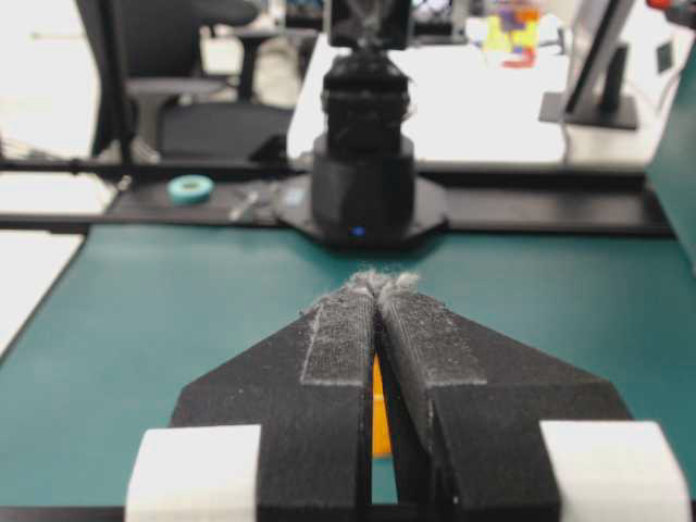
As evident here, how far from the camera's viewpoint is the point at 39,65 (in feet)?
12.293

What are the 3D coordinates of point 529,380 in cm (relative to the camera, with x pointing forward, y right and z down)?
(9.6, 2.5, 1.5)

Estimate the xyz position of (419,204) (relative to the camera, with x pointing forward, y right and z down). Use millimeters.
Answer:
(816, 87, -76)

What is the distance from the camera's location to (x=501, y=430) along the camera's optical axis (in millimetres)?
82

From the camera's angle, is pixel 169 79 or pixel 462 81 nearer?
pixel 462 81

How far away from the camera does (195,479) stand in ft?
0.254

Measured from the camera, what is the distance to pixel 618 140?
107.6cm

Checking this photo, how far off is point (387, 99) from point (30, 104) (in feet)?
9.819

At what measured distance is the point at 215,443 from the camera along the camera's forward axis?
0.079 metres

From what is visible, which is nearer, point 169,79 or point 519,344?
point 519,344

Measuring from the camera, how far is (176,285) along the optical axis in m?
0.676

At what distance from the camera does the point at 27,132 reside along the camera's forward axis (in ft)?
9.686

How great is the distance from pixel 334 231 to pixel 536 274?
0.214 metres

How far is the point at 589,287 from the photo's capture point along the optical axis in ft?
2.255

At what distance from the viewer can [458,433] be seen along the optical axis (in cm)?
8.9

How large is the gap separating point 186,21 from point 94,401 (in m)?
1.543

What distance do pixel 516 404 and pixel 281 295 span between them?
0.580 metres

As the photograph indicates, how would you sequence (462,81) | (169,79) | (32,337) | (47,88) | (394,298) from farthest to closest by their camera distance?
(47,88)
(169,79)
(462,81)
(32,337)
(394,298)

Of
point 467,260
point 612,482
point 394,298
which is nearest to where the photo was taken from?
point 612,482

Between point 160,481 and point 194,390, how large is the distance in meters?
0.016

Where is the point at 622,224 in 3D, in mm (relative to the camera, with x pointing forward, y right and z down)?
(795, 314, -52)

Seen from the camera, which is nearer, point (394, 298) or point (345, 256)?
point (394, 298)

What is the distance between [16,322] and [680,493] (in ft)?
2.280
